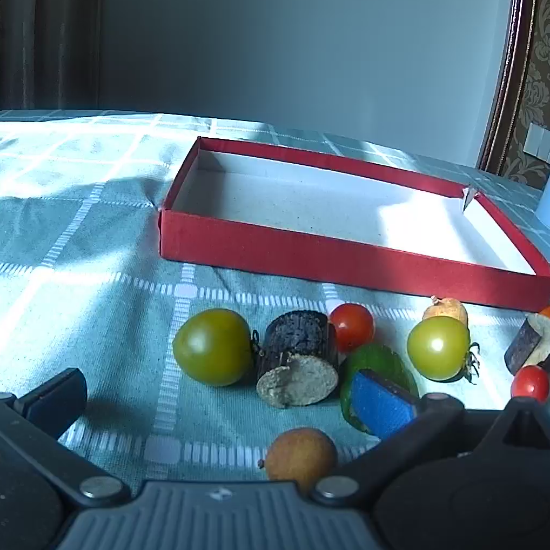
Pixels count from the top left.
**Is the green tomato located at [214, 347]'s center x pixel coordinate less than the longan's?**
yes

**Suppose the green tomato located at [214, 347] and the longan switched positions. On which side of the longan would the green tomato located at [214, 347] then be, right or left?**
right

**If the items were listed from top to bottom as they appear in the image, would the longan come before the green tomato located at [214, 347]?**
no

